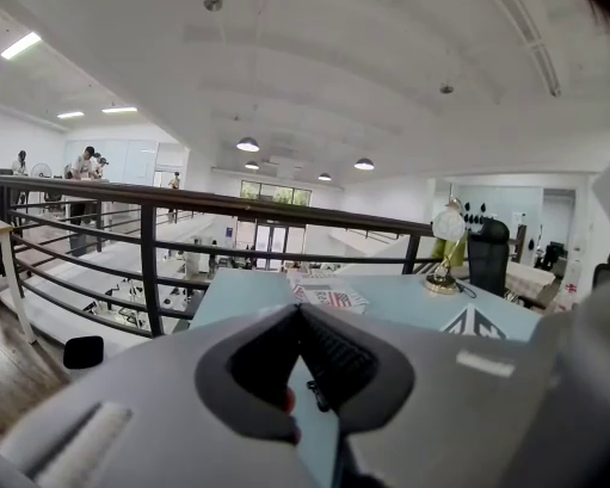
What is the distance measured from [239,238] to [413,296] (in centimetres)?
703.3

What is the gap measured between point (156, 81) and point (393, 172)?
19.992 feet

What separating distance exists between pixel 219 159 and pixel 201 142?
168.4 cm

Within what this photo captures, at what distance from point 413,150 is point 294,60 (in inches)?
150.05

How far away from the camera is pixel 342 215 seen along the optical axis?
2.627ft

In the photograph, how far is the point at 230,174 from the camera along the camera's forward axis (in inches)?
239.50

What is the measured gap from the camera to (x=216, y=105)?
347.4 centimetres

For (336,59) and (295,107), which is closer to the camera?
(336,59)

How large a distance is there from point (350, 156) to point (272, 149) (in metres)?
2.861

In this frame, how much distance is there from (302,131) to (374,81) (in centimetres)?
270.6

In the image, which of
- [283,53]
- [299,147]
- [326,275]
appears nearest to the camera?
[326,275]

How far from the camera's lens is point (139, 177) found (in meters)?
3.622

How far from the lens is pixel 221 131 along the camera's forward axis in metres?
4.853

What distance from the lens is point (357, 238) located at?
20.310 feet

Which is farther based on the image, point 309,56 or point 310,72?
point 310,72

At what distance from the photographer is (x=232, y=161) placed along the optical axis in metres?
5.904

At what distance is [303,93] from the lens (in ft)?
10.071

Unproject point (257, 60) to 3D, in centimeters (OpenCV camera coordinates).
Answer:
(-80.7, -322.8, 212.6)

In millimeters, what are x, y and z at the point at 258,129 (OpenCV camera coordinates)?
(-1407, -3490, 4686)

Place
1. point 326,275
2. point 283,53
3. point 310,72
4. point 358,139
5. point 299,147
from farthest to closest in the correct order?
point 299,147 > point 358,139 > point 310,72 > point 283,53 > point 326,275

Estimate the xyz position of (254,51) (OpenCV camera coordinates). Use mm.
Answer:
(-802, -3197, 1923)

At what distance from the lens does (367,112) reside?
347.8 cm

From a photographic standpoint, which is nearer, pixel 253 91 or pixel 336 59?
pixel 336 59
